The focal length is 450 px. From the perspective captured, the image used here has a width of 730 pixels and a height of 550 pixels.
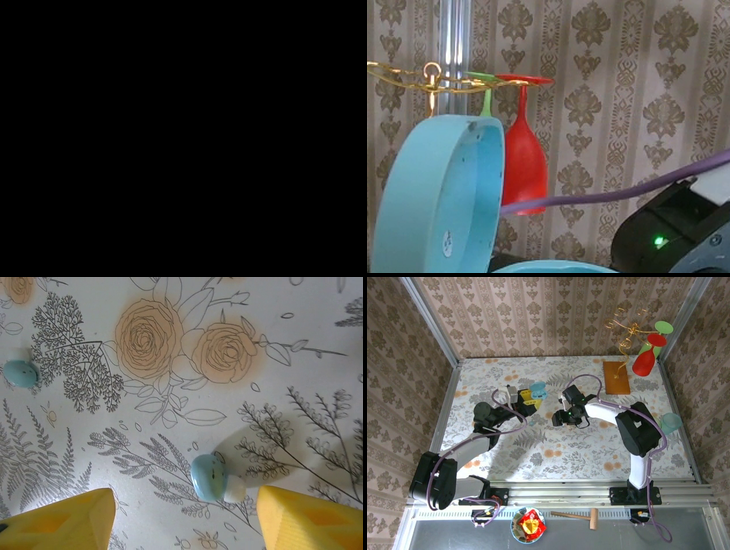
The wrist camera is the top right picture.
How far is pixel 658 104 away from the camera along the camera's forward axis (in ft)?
2.47

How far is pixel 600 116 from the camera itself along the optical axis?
2.595ft

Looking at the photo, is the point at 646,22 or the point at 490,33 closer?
the point at 646,22

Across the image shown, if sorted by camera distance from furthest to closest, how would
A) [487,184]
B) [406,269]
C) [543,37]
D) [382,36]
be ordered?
[543,37] → [382,36] → [487,184] → [406,269]

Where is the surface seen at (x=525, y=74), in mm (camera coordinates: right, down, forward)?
(-42, -109, 839)

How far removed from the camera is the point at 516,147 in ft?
1.87

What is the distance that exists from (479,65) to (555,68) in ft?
0.50

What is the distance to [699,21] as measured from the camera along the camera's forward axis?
71.9 centimetres

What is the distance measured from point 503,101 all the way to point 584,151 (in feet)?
0.60

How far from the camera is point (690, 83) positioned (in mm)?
731

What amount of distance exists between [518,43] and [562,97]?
0.13m

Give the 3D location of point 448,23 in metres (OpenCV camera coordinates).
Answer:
(-0.183, -0.204, 0.862)

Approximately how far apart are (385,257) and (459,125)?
0.02 metres

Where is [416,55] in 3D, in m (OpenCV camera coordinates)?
(-0.230, -0.139, 0.811)

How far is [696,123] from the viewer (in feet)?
2.40

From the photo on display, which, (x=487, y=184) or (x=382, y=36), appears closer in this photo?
(x=487, y=184)

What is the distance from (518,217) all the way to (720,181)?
0.65 m

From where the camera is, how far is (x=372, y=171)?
0.74 m

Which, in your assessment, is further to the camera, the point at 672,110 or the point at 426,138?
the point at 672,110

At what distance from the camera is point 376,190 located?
754 millimetres

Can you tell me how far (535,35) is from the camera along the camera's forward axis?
82.6 cm

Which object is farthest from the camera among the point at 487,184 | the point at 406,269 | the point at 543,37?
the point at 543,37

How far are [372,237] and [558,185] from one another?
33.4 centimetres
